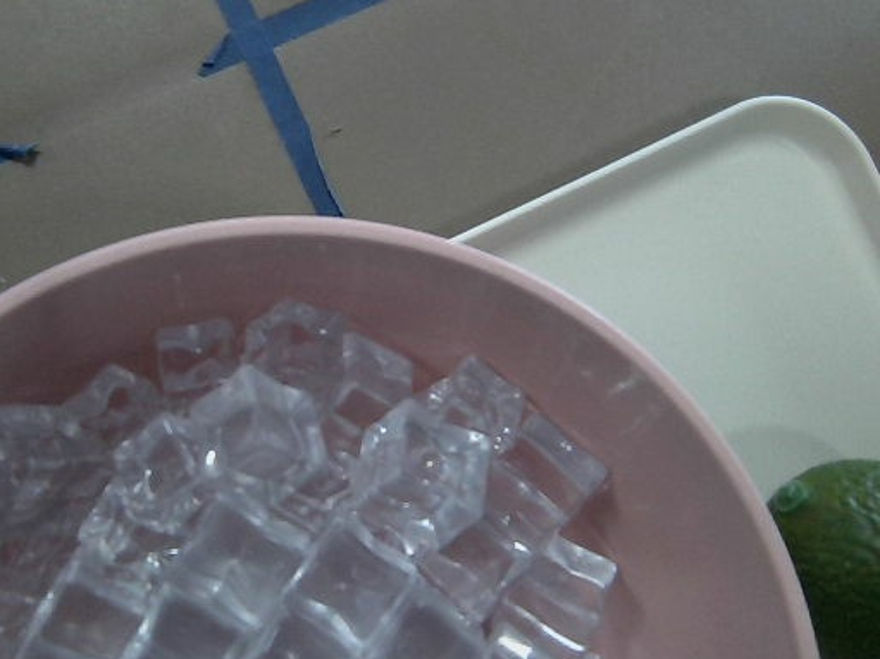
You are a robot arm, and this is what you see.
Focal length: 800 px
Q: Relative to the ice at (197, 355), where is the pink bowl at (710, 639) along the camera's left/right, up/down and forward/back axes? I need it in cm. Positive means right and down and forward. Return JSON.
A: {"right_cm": 11.6, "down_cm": 6.2, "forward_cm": -1.3}
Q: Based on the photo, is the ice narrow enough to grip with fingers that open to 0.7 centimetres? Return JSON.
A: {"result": false}
